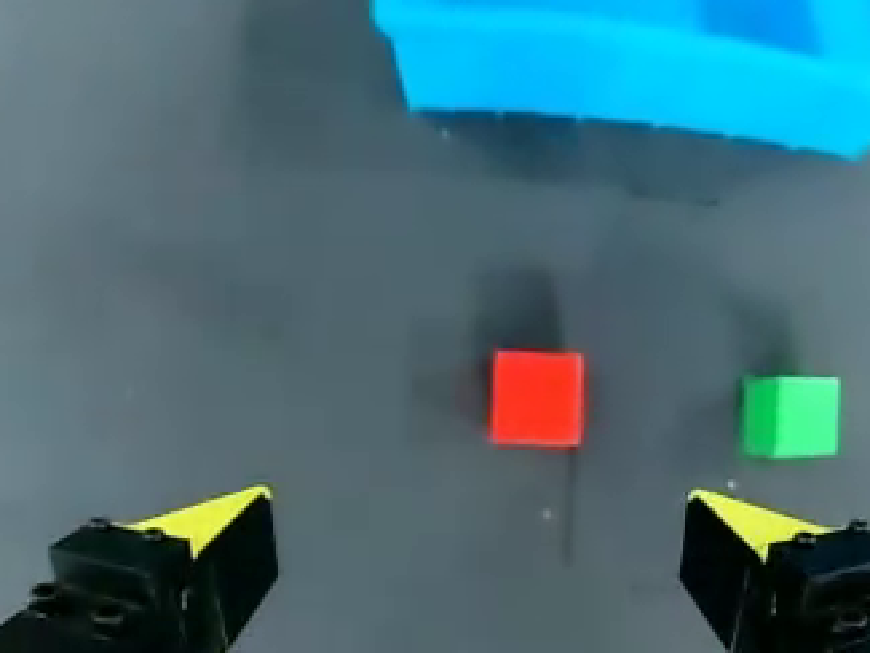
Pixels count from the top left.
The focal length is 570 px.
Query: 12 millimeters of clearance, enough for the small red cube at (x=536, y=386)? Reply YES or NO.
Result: NO.
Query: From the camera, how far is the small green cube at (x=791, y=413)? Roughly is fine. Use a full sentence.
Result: Measured from the camera, the small green cube at (x=791, y=413) is 183 millimeters away.
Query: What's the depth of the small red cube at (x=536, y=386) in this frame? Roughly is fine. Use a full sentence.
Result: Seen from the camera, the small red cube at (x=536, y=386) lies at a depth of 184 millimeters.
